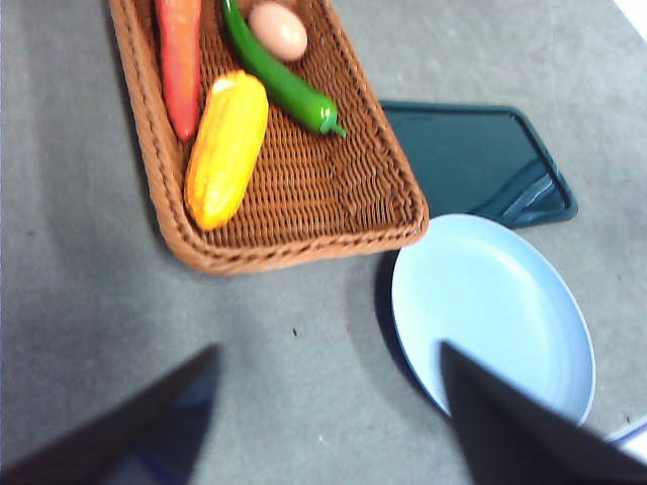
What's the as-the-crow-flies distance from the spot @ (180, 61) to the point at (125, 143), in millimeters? 76 mm
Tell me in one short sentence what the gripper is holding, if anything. The gripper isn't holding anything.
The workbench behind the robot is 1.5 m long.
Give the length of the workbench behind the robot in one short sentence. The workbench behind the robot is 1.5 m long.
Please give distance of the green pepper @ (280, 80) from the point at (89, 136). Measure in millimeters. 159 mm
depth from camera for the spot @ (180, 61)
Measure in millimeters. 351 mm
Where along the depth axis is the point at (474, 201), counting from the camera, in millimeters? 477 mm
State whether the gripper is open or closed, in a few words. The gripper is open.
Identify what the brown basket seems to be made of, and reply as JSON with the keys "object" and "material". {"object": "brown basket", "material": "woven wicker or wicker-like plastic"}
